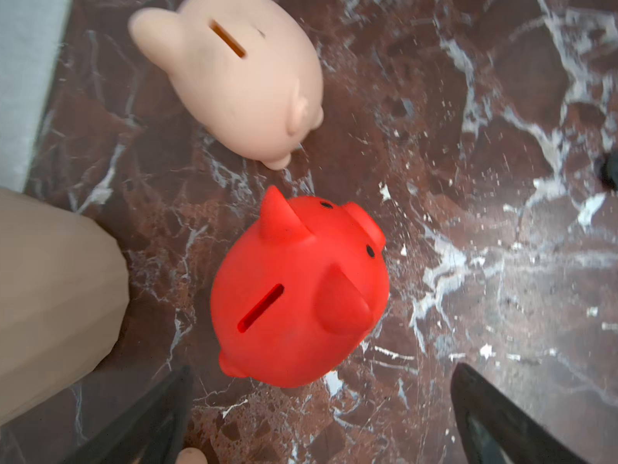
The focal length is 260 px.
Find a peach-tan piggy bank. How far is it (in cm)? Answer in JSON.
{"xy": [236, 55], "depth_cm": 15.4}
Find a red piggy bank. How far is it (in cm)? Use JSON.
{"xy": [300, 289], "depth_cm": 12.8}
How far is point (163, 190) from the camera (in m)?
0.265
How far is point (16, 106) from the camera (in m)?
0.304
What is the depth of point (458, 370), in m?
0.091
